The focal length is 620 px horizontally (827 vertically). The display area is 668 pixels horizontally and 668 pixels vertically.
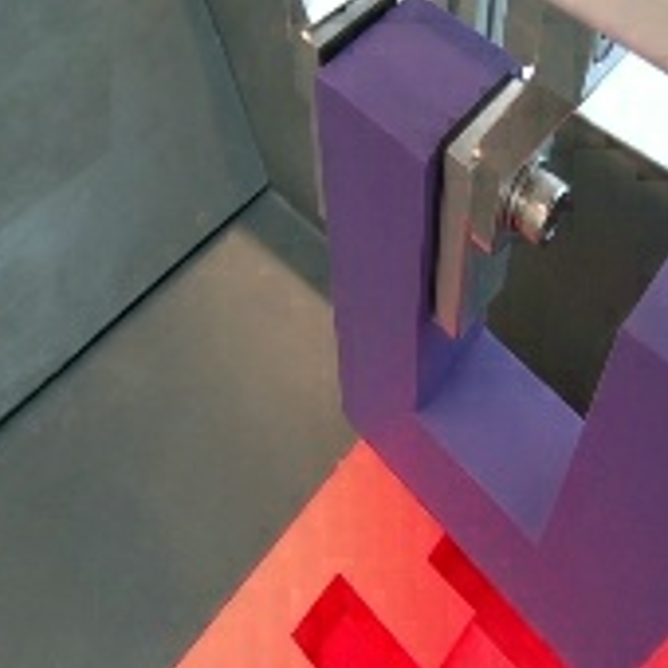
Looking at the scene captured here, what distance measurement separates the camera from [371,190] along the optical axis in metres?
0.131

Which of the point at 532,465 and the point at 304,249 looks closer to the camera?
the point at 532,465

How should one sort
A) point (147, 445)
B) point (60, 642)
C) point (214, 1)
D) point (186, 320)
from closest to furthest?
point (60, 642), point (147, 445), point (186, 320), point (214, 1)

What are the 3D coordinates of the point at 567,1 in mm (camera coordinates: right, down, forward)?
(29, -31, 76)

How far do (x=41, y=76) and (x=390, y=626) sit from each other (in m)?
0.384

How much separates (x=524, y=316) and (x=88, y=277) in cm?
31.4

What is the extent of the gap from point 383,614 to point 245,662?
0.069m

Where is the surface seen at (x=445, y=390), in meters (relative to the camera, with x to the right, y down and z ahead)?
(0.031, 0.012, 0.169)

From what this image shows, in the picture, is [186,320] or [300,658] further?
[186,320]

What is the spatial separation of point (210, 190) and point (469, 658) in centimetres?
34.5

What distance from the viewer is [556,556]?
0.471ft

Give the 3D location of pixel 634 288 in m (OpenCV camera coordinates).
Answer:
(0.167, -0.019, 0.331)

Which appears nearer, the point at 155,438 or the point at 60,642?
the point at 60,642

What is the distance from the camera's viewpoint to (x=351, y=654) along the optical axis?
1.088 feet

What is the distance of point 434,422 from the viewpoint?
0.542ft

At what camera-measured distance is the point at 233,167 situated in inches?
20.60

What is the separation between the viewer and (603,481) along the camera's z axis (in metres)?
0.117

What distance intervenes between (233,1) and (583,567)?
1.478 feet

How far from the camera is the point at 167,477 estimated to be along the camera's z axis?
0.408 metres

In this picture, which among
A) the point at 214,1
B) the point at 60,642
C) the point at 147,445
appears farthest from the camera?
the point at 214,1

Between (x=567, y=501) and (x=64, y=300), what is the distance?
16.26 inches

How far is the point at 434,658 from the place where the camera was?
0.941ft

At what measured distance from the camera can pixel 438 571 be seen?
323mm
